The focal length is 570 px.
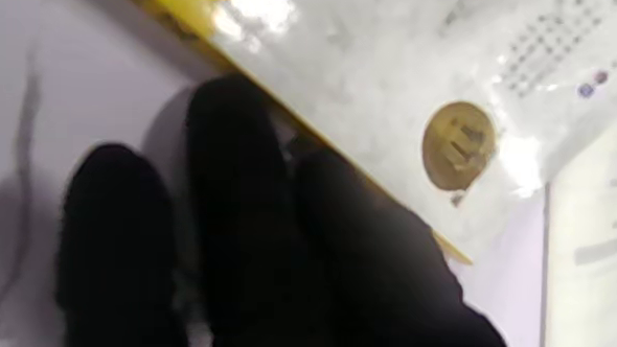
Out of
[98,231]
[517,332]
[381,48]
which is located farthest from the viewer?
[517,332]

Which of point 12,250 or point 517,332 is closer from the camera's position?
point 12,250

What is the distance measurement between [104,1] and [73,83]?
17mm

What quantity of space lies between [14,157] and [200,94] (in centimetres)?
3.4

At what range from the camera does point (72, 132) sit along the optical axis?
0.112 meters

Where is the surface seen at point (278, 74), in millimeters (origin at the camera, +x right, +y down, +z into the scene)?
(-6, -22, 130)

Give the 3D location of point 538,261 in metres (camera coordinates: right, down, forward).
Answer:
(0.089, 0.034, 0.209)

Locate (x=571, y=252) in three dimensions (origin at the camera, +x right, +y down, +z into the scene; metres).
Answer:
(0.106, 0.032, 0.215)

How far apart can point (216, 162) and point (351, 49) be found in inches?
1.87

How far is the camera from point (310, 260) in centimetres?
9.7

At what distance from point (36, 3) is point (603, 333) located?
23.9cm

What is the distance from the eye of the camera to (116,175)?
102 millimetres

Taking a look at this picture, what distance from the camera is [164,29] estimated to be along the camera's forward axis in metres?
0.122

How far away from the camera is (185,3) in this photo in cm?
11.9

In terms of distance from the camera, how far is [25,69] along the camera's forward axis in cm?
10.7

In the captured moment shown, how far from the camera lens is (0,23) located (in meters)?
0.105

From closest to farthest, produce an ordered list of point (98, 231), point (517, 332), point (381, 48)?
point (98, 231)
point (381, 48)
point (517, 332)

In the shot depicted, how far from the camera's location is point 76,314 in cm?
9.4

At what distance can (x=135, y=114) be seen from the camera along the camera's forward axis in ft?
0.388

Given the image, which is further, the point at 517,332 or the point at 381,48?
the point at 517,332

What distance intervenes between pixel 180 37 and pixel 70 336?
6.3 centimetres

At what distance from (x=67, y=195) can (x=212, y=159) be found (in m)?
0.025
